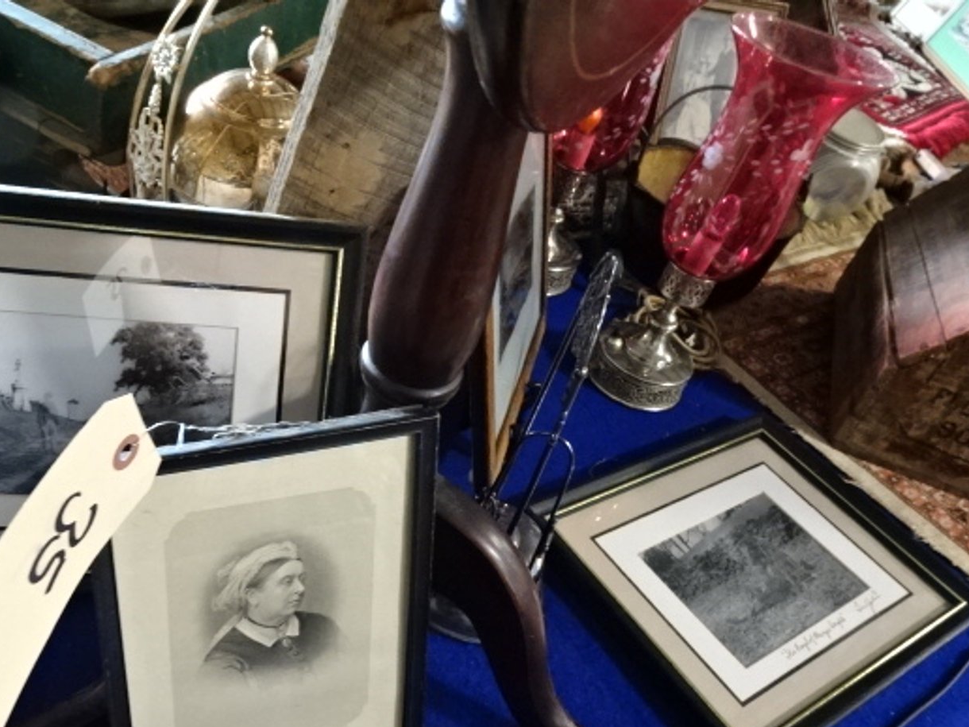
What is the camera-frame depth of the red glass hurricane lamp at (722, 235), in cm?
79.5
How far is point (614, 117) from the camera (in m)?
0.815
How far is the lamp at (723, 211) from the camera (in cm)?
79.5
